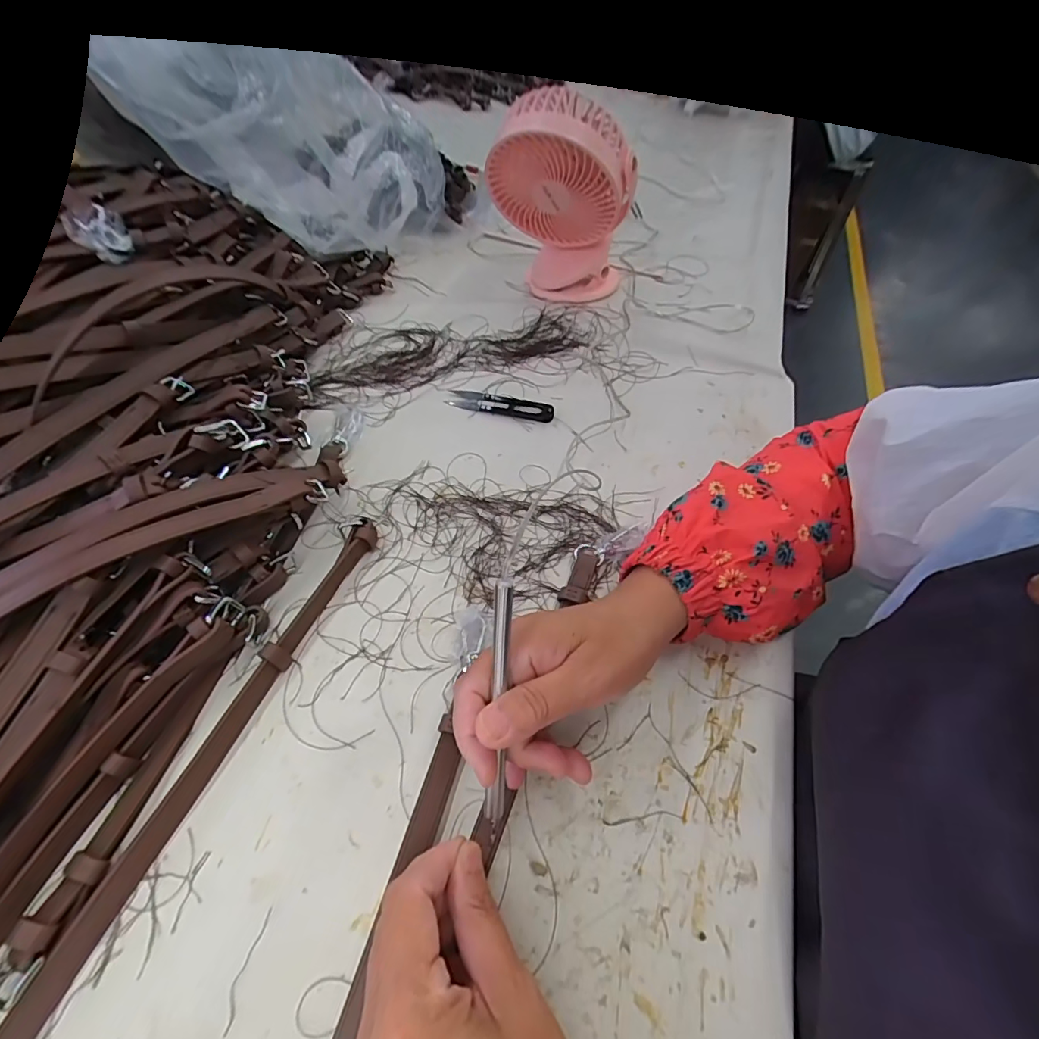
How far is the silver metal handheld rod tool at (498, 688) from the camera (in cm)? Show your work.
Opposite edges: (506, 577), (494, 827)
Actual size across the line of sight ≈ 12.5 cm
Size in the image = √((506 - 494)² + (827 - 577)²) = 250 px
Focal length ≈ 480 px
Depth = focal length · actual size / size in the image = 480 · 12.5 / 250 = 24.0 cm
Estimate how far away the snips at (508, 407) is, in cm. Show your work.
Opposite edges: (450, 397), (554, 414)
Actual size across the line of sight ≈ 10.1 cm
Size in the image = √((554 - 450)² + (414 - 397)²) = 105 px
Depth = focal length · actual size / size in the image = 480 · 10.1 / 105 = 46.2 cm
